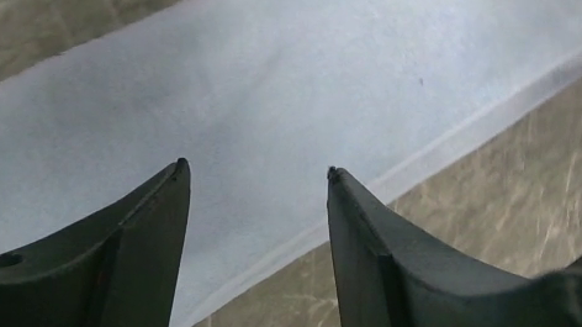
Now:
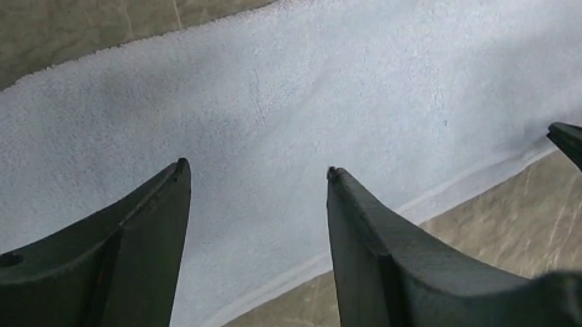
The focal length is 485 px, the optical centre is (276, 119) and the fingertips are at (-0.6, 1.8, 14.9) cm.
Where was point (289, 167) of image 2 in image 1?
[256, 147]
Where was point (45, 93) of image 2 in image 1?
out of view
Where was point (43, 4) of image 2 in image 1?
out of view
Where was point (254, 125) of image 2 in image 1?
[210, 111]
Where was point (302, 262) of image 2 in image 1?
[291, 238]
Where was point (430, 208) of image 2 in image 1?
[423, 168]
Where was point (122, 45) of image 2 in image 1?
[62, 52]
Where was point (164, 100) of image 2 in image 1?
[113, 100]
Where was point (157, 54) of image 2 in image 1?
[96, 57]
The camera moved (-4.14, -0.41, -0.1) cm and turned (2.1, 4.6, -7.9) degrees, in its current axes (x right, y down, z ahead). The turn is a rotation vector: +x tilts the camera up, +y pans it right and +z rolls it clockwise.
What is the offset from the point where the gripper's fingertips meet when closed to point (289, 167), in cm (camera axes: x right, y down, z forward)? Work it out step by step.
In image 1: (256, 147)
Lens distortion: small
Corrected for the turn = (256, 147) rotated by (-2.1, -4.6, 7.9) degrees = (212, 159)
Shift in x = 212 - 289 = -77 px
Pixels from centre = 212 - 276 = -64 px
Depth = (focal length * move right - pixels from centre * move ahead) / shift = (485 * (-4.14) - (-64) * (-0.1)) / (-77) = (-2007.9 - 6.4) / (-77) = -2014.3 / (-77) = 26.2 cm
Right of the camera = (x - centre x) * depth / focal length = (289 - 276) * 26.2 / 485 = 0.7 cm
Down from the camera = (y - centre y) * depth / focal length = (167 - 119) * 26.2 / 485 = 2.6 cm
From the fingertips = (right, down, depth) - fingertips = (0.7, 2.6, 26.2) - (-0.6, 1.8, 14.9) = (1.3, 0.8, 11.3) cm
Between the fingers? no
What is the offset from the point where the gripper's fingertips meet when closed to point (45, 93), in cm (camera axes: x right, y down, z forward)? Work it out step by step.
In image 1: out of view, so can't triangulate
Depth ~ 20.0 cm
Right of the camera ~ -9.7 cm
Down from the camera ~ -1.1 cm
From the fingertips = (right, down, depth) - fingertips = (-9.7, -1.1, 20.0) - (-0.6, 1.8, 14.9) = (-9.1, -2.9, 5.1) cm
Between the fingers? no
